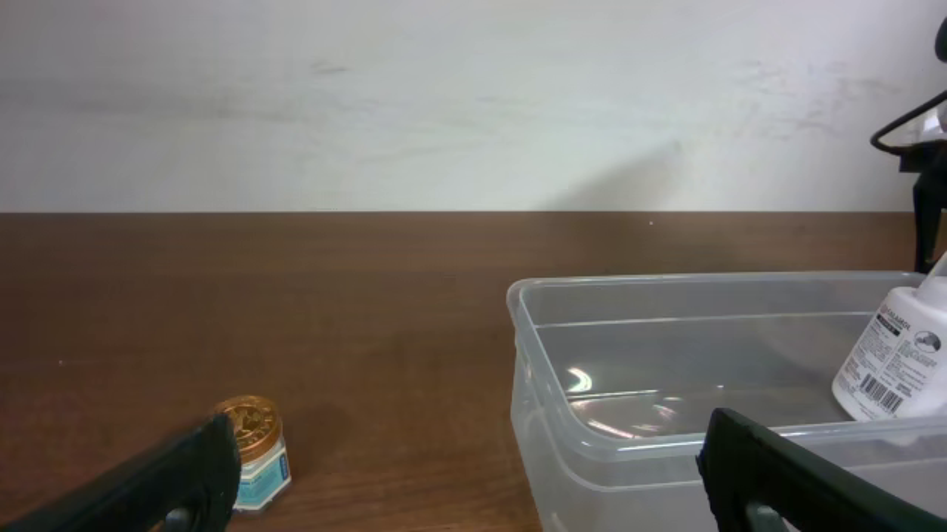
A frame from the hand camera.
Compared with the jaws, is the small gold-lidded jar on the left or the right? Left
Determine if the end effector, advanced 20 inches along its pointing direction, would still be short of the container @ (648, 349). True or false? False
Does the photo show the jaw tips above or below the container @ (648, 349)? Below
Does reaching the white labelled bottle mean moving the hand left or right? Right
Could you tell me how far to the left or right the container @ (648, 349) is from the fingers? Right by 4.8 inches
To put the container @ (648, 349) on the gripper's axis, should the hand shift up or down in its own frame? Down
